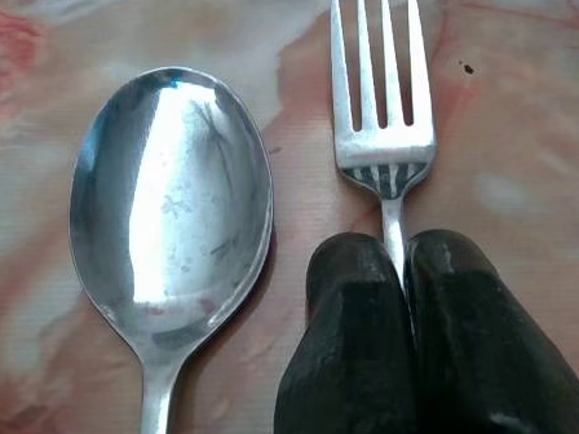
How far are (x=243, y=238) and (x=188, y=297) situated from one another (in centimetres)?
1.6

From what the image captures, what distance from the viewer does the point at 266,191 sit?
11.1 centimetres

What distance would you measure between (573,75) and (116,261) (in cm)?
12.8

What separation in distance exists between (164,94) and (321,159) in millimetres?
39

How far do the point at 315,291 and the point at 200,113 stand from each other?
4.4cm

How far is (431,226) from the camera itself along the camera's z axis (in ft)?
0.389

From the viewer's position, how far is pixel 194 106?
111 millimetres

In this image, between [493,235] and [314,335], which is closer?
[314,335]

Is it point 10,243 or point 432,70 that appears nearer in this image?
point 10,243

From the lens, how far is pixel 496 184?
12.3cm

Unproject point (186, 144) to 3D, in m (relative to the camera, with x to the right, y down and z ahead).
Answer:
(-0.021, -0.015, 0.107)

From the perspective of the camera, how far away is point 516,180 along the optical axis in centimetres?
12.4

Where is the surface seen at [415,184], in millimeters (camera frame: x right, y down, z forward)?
(30, -8, 124)

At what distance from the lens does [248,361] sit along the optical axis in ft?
0.333

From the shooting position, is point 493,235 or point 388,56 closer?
point 493,235

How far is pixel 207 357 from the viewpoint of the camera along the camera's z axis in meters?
0.102

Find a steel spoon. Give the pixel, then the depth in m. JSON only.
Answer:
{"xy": [166, 239], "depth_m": 0.101}

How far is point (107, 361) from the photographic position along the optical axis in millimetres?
103
